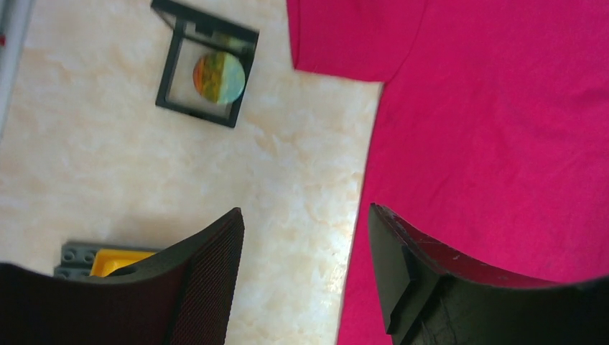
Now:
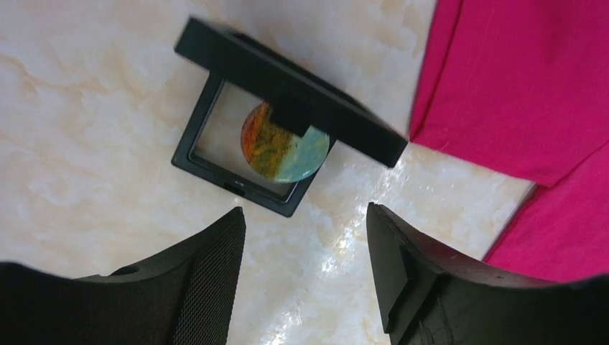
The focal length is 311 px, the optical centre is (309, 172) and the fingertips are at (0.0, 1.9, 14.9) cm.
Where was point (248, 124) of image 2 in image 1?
[195, 72]
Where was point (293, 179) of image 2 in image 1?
[229, 100]
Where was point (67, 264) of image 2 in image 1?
[98, 193]
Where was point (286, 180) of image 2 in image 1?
[225, 102]
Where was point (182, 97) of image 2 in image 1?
[155, 68]
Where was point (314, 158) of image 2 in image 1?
[238, 84]
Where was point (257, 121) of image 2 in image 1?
[200, 68]
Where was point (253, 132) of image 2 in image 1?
[199, 75]
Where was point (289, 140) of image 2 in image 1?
[221, 75]
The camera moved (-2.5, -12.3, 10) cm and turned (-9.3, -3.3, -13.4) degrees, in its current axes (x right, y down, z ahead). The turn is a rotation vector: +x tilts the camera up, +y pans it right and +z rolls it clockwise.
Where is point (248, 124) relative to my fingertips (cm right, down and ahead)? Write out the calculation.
In image 1: (195, 72)
Lens distortion: small
Without the rotation = (195, 72) rotated by (9.3, 3.3, 13.4) degrees = (241, -8)
Parallax in y = -8 - 124 = -132 px
Pixels from centre = -8 - 172 = -180 px
Depth = (focal length × move down - pixels from centre × move ahead) / parallax = (311 × (-12.3) - (-180) × 10) / (-132) = (-3825.3 - (-1800)) / (-132) = -2025.3 / (-132) = 15.3 cm
Right of the camera = (x - centre x) × depth / focal length = (248 - 309) × 15.3 / 311 = -3.0 cm
Down from the camera = (y - centre y) × depth / focal length = (124 - 172) × 15.3 / 311 = -2.4 cm
Offset = (right, down, depth) - fingertips = (-3.0, -2.4, 15.3) - (0.0, 1.9, 14.9) = (-3.0, -4.3, 0.4) cm
Between the fingers? no
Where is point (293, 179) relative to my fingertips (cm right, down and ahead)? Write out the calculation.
In image 1: (229, 100)
Lens distortion: small
Without the rotation = (229, 100) rotated by (9.3, 3.3, 13.4) degrees = (269, 30)
Parallax in y = 30 - 179 = -149 px
Pixels from centre = 30 - 172 = -142 px
Depth = (focal length × move down - pixels from centre × move ahead) / parallax = (311 × (-12.3) - (-142) × 10) / (-149) = (-3825.3 - (-1420)) / (-149) = -2405.3 / (-149) = 16.1 cm
Right of the camera = (x - centre x) × depth / focal length = (293 - 309) × 16.1 / 311 = -0.8 cm
Down from the camera = (y - centre y) × depth / focal length = (179 - 172) × 16.1 / 311 = 0.4 cm
Offset = (right, down, depth) - fingertips = (-0.8, 0.4, 16.1) - (0.0, 1.9, 14.9) = (-0.8, -1.5, 1.2) cm
Between the fingers? no
